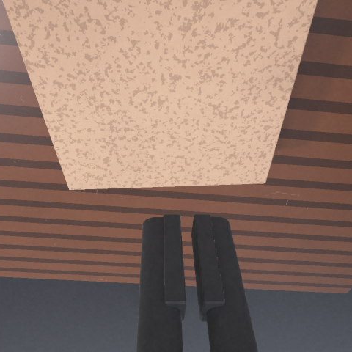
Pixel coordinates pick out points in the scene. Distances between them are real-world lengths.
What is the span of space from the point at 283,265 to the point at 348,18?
30.2 centimetres

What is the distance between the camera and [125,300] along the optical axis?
2.555 m

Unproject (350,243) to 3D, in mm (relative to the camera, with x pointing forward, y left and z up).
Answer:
(371, -209, -82)

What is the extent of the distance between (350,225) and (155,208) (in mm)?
220

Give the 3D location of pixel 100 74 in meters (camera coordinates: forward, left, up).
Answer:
(0.169, 0.044, 0.059)

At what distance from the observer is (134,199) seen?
0.987 feet

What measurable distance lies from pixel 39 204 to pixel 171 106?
194mm

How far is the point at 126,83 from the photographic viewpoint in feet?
0.569

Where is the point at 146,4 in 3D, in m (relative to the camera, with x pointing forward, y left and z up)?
(0.146, 0.015, 0.085)

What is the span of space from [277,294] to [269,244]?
249.7 cm

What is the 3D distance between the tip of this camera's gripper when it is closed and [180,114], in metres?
0.100

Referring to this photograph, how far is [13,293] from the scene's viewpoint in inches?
94.42

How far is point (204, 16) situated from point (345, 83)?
0.438ft

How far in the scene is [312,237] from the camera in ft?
1.177

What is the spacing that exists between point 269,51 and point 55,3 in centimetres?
11.4

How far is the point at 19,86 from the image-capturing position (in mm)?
211

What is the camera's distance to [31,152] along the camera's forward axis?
253 mm

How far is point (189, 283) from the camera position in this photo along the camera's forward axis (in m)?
0.425

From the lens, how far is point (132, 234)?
1.117 ft
